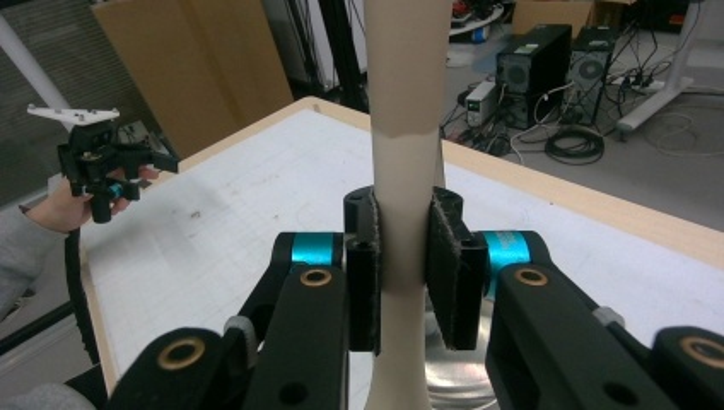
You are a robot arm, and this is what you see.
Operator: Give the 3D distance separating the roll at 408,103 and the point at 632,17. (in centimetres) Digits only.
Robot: 292.4
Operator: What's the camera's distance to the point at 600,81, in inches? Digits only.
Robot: 60.1
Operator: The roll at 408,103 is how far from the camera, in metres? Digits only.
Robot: 0.078
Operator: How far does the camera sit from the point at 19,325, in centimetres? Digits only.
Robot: 147.6
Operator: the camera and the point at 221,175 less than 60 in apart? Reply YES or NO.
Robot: YES.
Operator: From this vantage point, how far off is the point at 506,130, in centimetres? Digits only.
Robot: 178.9
